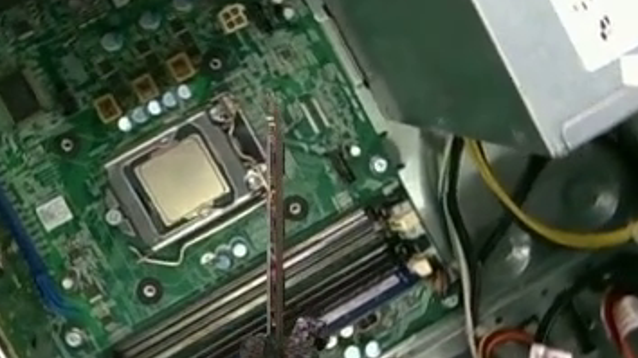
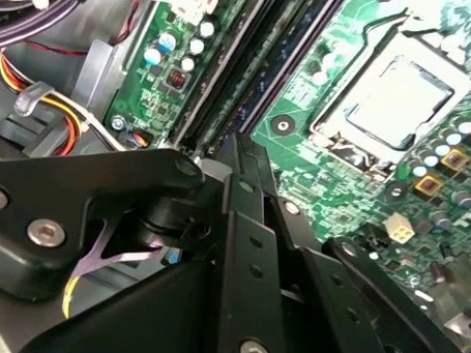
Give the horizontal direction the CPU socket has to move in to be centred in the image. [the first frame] Right.
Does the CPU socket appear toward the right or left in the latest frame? Right.
